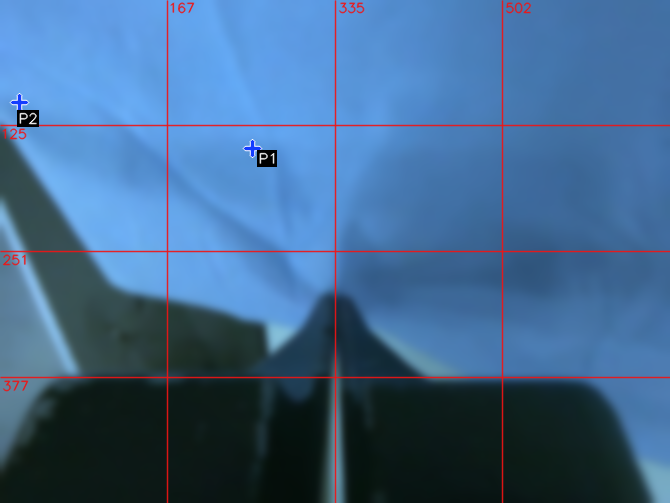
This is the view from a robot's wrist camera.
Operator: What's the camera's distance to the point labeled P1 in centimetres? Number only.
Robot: 15
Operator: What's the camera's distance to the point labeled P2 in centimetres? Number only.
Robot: 15
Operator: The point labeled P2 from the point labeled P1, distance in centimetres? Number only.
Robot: 9
